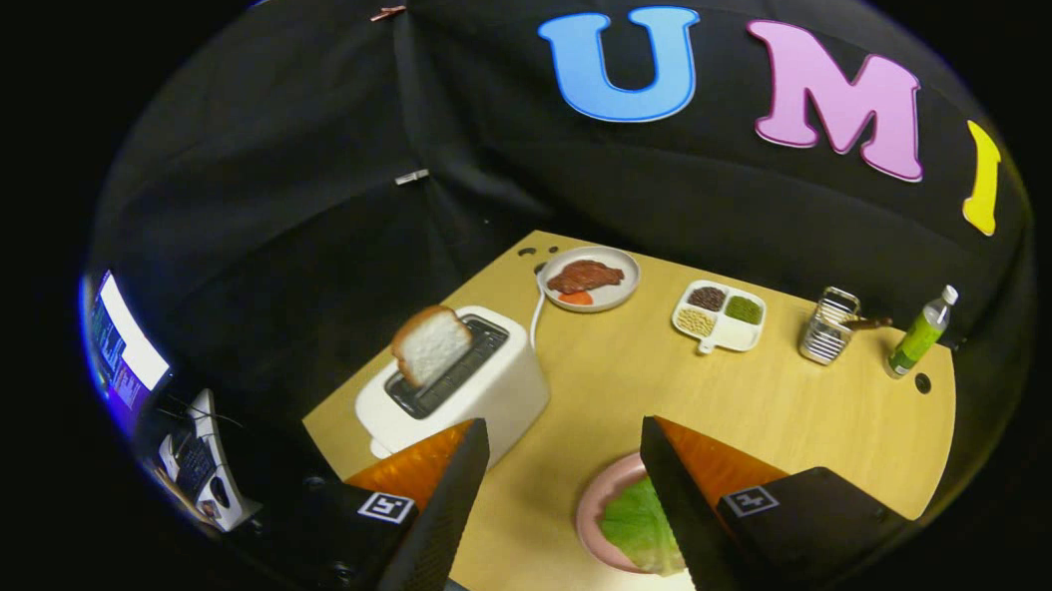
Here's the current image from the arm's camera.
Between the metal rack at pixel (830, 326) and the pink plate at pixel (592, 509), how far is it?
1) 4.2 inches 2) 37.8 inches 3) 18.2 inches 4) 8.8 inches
3)

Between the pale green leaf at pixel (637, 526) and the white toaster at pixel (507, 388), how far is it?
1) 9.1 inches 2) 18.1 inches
1)

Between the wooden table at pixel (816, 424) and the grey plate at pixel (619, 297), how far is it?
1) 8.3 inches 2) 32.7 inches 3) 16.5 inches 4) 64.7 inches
3)

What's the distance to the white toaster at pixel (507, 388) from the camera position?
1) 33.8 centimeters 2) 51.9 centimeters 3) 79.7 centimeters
1)

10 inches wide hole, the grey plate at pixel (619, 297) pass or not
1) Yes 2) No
1)

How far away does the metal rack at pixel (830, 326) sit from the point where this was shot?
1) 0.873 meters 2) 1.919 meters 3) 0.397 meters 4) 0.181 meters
3)

